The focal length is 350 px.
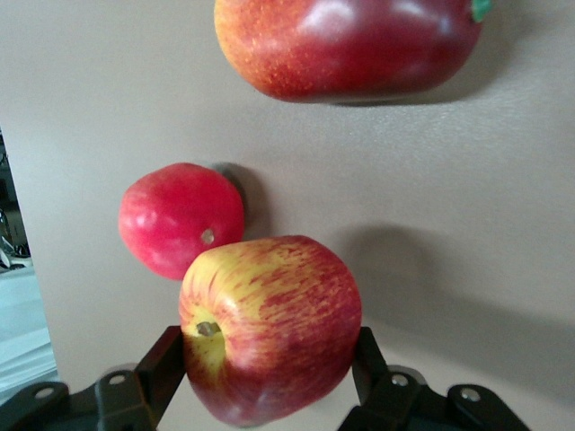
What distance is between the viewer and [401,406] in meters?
0.096

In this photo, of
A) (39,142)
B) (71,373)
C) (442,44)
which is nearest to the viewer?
(442,44)

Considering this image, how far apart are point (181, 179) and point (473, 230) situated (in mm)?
155

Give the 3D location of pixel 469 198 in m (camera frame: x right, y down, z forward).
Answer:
(0.078, -0.009, 0.151)

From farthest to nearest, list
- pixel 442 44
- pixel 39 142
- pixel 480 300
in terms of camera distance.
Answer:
pixel 39 142, pixel 480 300, pixel 442 44

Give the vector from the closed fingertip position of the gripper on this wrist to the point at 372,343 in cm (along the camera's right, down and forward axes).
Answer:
(4.3, -1.3, -2.7)

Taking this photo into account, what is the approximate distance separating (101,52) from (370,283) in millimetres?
315

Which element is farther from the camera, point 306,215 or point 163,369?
point 306,215

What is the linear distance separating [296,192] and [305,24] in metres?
0.105

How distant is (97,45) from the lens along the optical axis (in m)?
0.320

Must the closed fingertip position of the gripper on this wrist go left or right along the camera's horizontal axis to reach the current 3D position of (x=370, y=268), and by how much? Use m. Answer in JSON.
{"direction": "right", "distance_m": 0.054}

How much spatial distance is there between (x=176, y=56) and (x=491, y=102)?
21.2 centimetres

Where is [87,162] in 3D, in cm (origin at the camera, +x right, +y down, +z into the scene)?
(-23.0, -6.4, 39.2)

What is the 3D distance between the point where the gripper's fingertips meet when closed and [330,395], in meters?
0.093

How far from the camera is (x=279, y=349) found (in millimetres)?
116

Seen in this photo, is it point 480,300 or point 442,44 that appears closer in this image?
point 442,44

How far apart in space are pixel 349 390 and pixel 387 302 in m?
0.071

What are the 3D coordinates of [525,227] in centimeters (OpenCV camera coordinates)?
(9.5, 0.3, 14.0)

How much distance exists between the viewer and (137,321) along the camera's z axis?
1.314 feet

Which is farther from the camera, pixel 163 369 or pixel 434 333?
pixel 434 333

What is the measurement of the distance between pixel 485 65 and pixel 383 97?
0.043 metres

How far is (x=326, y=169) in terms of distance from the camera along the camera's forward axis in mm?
193

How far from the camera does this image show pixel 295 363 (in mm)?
117

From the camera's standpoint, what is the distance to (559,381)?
0.470ft

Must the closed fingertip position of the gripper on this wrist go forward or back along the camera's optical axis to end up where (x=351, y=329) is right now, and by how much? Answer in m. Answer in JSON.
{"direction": "back", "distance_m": 0.032}

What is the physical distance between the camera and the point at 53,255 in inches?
21.78

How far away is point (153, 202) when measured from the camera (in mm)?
193
